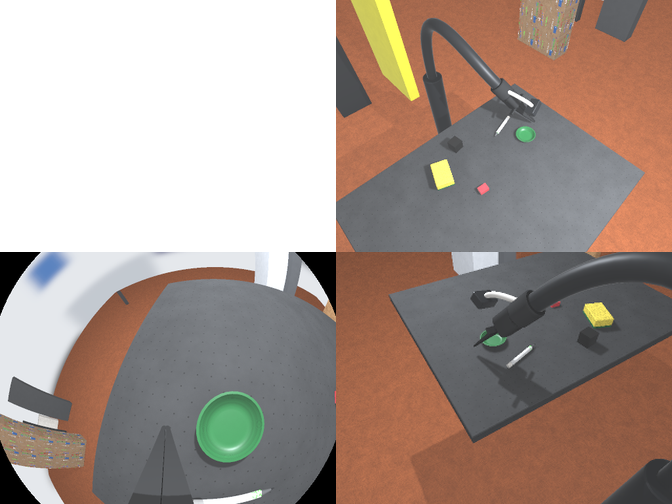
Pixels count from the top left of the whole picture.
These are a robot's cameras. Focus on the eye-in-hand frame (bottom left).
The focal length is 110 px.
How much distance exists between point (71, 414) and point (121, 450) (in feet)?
7.778

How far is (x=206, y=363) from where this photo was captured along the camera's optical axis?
0.483 feet

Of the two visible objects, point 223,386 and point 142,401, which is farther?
point 142,401

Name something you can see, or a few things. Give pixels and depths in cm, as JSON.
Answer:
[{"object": "bowl", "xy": [230, 426], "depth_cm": 10.4}]

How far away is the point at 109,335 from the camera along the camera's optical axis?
1935 mm

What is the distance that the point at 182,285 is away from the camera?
268 mm

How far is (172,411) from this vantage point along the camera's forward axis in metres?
0.138

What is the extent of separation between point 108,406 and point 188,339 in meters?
0.182

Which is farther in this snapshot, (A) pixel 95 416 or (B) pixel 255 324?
(A) pixel 95 416

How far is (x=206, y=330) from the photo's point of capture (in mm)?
169

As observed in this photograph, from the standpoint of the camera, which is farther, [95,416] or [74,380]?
[74,380]

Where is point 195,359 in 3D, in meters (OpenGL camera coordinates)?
(0.039, 0.026, -0.155)

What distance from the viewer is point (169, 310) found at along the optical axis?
8.89 inches

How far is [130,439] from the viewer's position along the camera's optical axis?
0.459 ft

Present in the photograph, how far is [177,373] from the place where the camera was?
15.6cm

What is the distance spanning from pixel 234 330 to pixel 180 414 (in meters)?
0.157

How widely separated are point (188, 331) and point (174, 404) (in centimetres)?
12.4

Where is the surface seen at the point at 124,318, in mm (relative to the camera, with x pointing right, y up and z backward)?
(-926, 1260, -2008)
